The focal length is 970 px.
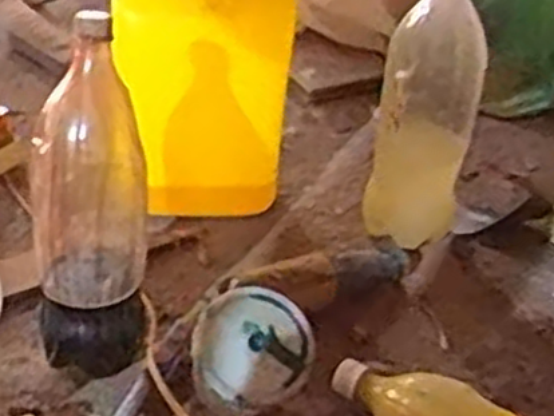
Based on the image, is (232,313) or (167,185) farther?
(167,185)

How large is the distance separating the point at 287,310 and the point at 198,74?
313mm

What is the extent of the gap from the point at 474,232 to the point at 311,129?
10.43 inches

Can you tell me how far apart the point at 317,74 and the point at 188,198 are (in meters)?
0.362

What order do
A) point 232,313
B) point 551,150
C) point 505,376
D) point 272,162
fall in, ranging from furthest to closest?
point 551,150 → point 272,162 → point 505,376 → point 232,313

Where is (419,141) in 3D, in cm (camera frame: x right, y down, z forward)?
(14.9, -7.0, 102.5)

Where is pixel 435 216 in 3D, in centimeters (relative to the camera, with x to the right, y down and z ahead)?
(16.9, 0.8, 105.0)

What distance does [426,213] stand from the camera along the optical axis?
1052mm

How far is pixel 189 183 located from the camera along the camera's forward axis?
102.6cm

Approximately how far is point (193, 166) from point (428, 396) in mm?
374

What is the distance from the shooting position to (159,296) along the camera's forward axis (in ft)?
3.010

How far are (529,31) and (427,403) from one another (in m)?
0.757

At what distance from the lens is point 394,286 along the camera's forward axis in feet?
3.231

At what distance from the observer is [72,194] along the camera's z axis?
2.477ft

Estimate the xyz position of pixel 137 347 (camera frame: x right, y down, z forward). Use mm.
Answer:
(-124, 123, 850)

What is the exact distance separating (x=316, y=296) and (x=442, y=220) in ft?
0.683

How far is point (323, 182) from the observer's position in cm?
113.6

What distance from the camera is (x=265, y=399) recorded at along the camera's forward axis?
2.273 ft

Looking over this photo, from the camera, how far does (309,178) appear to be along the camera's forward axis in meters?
1.150

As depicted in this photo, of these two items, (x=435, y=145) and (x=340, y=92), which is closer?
(x=435, y=145)

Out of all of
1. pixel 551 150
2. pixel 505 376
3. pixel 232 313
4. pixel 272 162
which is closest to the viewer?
pixel 232 313

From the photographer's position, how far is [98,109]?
0.753 metres
